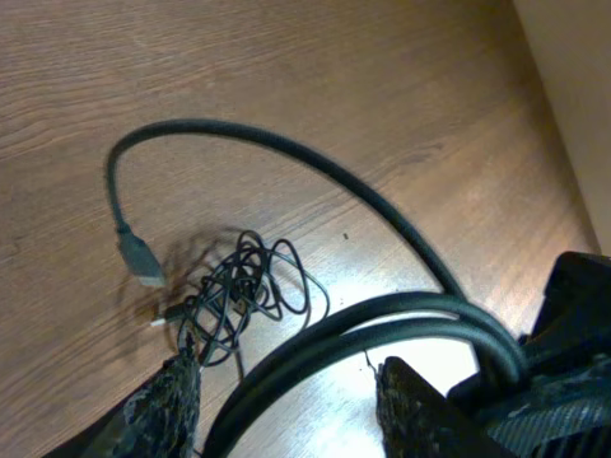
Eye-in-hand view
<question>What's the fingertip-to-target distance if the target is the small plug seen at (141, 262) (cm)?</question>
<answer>25.2</answer>
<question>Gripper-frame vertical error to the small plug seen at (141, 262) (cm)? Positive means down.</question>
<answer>9.0</answer>
